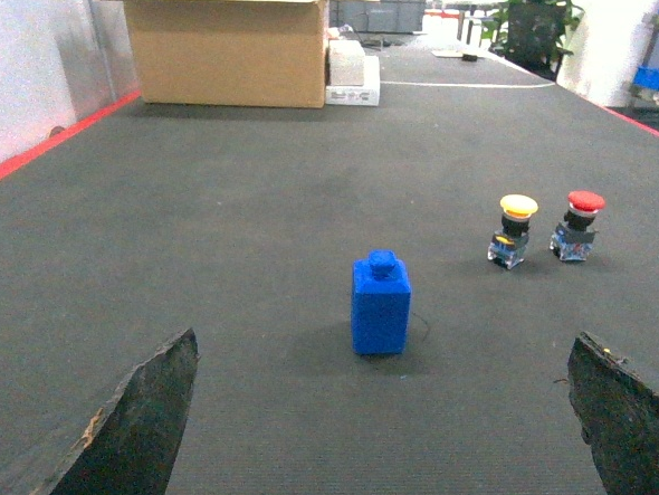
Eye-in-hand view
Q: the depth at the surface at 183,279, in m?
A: 0.498 meters from the camera.
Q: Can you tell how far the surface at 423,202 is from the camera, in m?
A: Roughly 0.672 meters.
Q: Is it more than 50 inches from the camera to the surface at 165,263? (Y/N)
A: N
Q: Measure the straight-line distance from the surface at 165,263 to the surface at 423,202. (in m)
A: Around 0.370 meters.
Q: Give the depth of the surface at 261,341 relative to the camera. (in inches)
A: Somewhere near 16.3 inches.
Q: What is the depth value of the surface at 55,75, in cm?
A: That's 96.0 centimeters.
